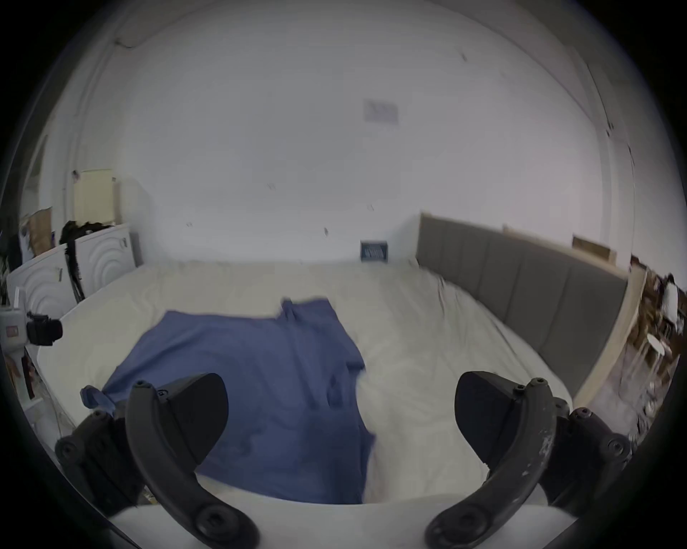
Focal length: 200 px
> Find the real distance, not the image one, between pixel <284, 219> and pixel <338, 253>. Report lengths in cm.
approximately 39.4cm
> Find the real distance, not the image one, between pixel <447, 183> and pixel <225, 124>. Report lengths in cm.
approximately 152.5cm
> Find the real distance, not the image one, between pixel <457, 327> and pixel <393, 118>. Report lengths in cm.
approximately 123.5cm
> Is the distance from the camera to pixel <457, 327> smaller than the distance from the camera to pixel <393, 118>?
yes
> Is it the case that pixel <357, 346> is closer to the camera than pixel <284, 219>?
yes
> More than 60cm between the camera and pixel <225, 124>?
yes
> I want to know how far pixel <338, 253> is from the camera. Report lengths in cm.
approximately 127.7cm
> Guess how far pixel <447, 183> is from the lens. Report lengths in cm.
approximately 117.5cm
